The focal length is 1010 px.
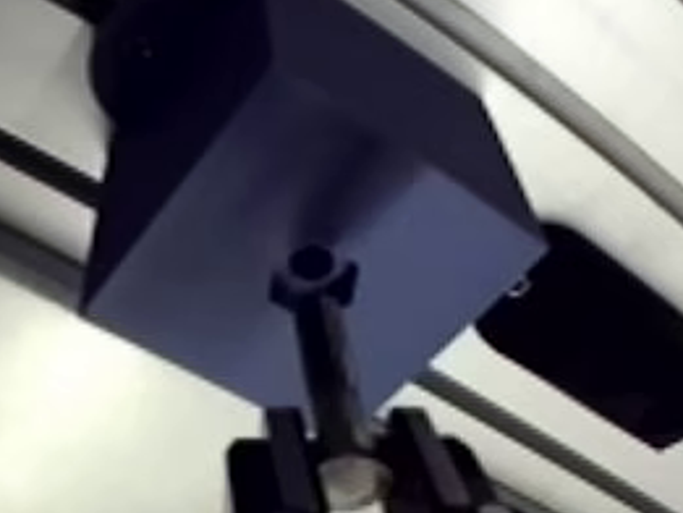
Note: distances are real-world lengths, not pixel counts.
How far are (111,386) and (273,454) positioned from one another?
0.162 meters

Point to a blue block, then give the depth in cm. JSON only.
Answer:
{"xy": [294, 176], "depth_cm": 20.1}

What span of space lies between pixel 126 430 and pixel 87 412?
0.049ft

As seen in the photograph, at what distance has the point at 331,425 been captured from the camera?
0.568 feet

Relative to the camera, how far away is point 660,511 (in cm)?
39.1

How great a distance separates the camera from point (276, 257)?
212 millimetres

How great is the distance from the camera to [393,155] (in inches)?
7.92

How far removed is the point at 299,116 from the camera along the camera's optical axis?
193 mm

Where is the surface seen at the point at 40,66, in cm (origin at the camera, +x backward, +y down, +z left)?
(-25.4, -5.1, 7.8)

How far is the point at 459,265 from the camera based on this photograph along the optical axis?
218mm

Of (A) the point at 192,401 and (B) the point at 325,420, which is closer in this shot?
(B) the point at 325,420

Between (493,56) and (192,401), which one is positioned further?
(192,401)

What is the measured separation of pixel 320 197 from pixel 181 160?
0.029m

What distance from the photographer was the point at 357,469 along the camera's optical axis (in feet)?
0.545

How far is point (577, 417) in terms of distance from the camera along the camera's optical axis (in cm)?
35.0

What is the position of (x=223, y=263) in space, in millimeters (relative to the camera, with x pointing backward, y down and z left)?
(-211, 1, 25)

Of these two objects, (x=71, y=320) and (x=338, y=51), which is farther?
(x=71, y=320)

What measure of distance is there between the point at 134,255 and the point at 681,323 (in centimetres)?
19.6
